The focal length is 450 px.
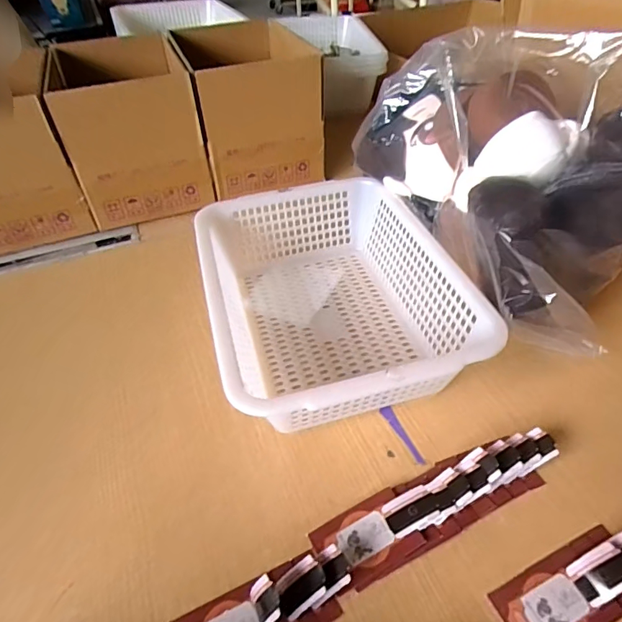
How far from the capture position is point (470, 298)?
0.457 metres

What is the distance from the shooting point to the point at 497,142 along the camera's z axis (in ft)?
1.567

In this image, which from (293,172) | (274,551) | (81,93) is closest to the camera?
(274,551)

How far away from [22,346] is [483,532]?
872 mm

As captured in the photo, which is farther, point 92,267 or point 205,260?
point 92,267

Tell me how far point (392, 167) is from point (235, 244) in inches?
9.29

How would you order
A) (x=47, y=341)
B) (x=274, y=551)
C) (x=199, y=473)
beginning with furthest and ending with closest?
(x=47, y=341)
(x=199, y=473)
(x=274, y=551)

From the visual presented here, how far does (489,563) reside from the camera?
36.9cm

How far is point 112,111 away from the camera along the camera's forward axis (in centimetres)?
71.7

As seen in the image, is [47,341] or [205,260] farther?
[47,341]

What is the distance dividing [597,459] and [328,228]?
1.412 ft

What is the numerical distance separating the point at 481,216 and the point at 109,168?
0.595 meters

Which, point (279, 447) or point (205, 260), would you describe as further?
point (205, 260)

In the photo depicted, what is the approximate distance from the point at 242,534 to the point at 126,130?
2.152 ft

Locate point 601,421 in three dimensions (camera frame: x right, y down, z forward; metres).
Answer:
(0.295, 0.112, 0.458)

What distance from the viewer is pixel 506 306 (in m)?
0.449

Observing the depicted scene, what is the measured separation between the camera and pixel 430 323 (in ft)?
1.720

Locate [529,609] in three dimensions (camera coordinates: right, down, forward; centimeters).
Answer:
(16.6, 22.7, 34.4)

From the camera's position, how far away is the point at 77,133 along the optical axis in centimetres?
66.5

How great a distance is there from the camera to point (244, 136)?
74.6cm

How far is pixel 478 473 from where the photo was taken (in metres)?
0.396

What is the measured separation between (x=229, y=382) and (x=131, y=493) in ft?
0.523

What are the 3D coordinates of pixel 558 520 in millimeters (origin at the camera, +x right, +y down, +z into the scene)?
(215, 182, 393)
